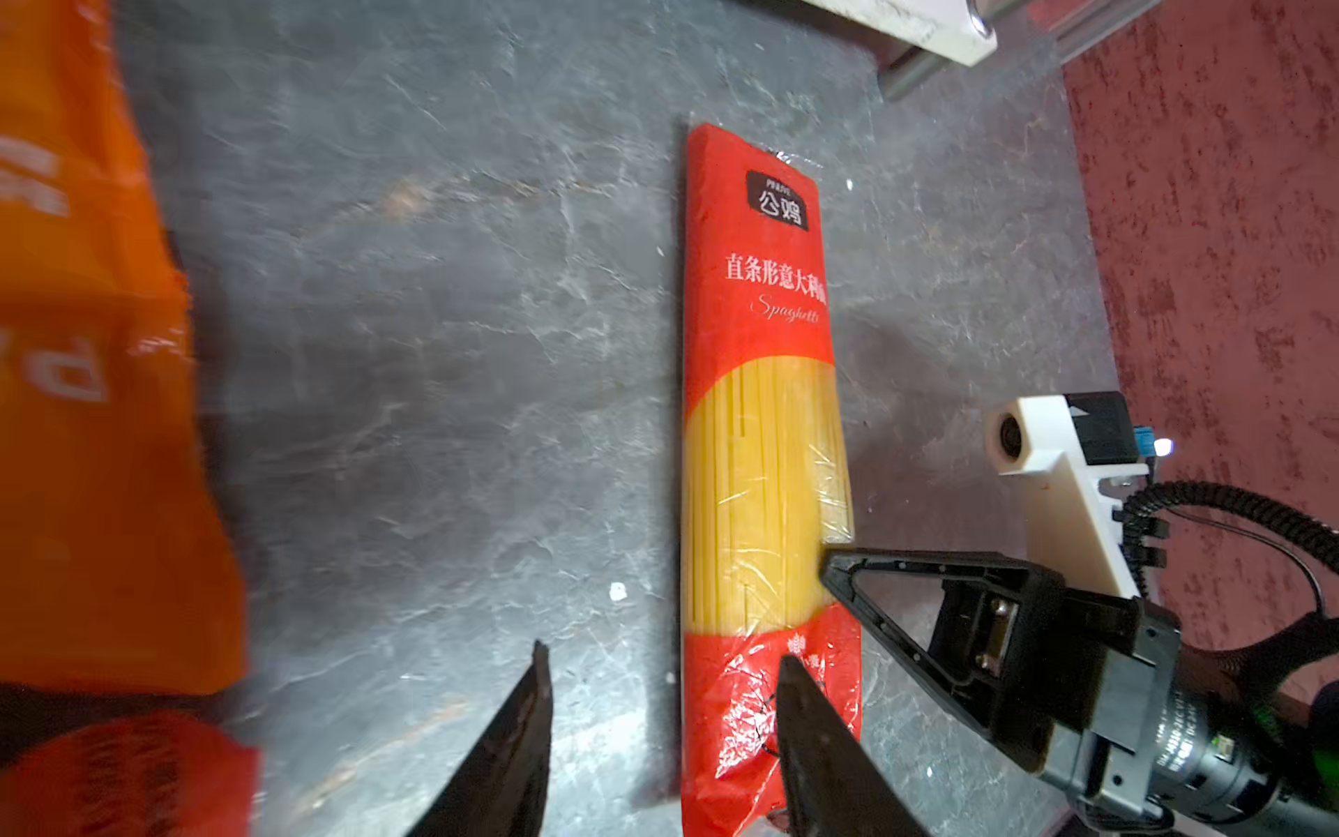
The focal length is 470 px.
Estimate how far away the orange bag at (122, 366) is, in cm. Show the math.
Actual size ~ 13.4 cm
Edges: (122, 91), (122, 690)
Apparent size = 690 - 91 = 599 px
Depth = focal length * actual size / apparent size = 470 * 13.4 / 599 = 10.5 cm
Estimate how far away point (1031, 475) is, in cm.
21.9
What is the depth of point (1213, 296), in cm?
51.7
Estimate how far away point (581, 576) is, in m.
0.187
